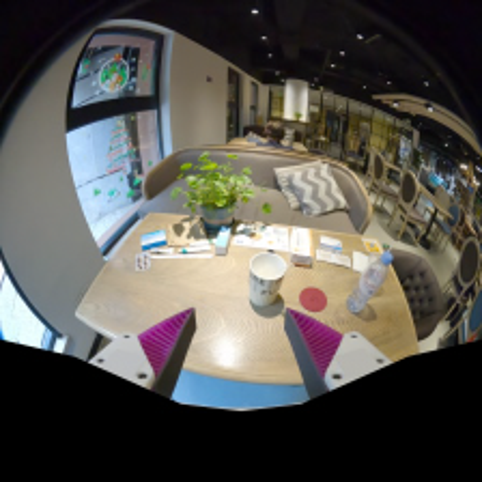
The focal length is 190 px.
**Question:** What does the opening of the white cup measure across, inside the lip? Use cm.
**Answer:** about 9 centimetres

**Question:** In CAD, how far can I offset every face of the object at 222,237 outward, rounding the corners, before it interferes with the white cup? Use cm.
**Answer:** about 17 centimetres

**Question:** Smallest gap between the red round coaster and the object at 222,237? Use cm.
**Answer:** about 28 centimetres

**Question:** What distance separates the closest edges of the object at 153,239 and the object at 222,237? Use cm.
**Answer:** about 20 centimetres

